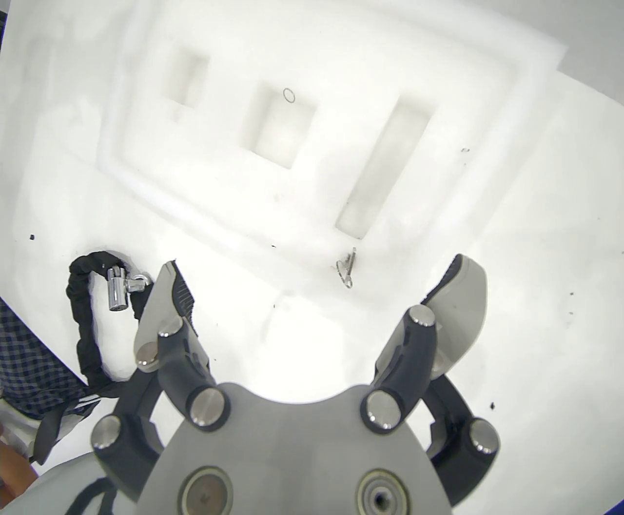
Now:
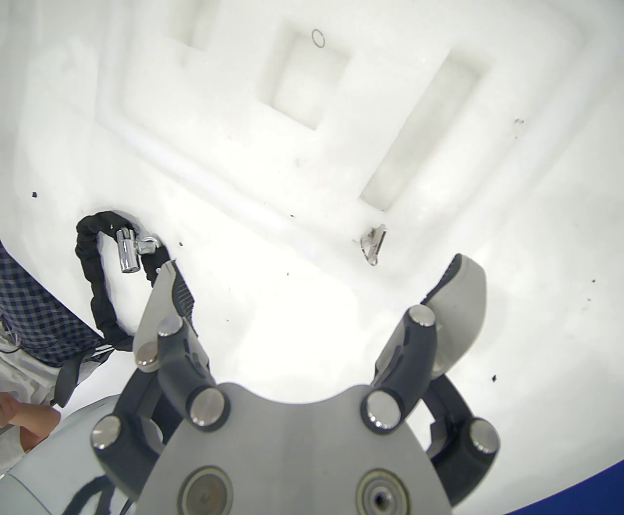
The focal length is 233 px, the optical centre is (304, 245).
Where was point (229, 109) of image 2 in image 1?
[215, 155]
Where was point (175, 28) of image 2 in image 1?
[170, 89]
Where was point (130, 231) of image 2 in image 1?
[121, 269]
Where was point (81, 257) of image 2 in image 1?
[71, 297]
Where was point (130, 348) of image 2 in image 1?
[114, 394]
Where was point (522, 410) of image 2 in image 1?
[526, 439]
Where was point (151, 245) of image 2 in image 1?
[141, 282]
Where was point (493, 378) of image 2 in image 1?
[491, 406]
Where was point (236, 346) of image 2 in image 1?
hidden
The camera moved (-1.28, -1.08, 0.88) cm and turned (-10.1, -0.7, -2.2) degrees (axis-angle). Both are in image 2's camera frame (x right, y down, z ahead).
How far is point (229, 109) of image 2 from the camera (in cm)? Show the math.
Match in image 1: (215, 155)
Lens distortion: small
With the camera's turn undone = (215, 155) rotated by (10.1, 0.7, 2.2) degrees = (215, 101)
Disparity in x = 215 - 229 = -14 px
Pixels from centre = 215 - 304 = -89 px
Depth = (focal length * move right - pixels from centre * move ahead) / disparity = (233 * (-1.28) - (-89) * 0.88) / (-14) = (-298.24 - (-78.32)) / (-14) = -219.92 / (-14) = 15.7 cm
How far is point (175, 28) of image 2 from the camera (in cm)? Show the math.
Match in image 1: (170, 89)
Lens distortion: too large to triangulate
Depth ~ 15.8 cm
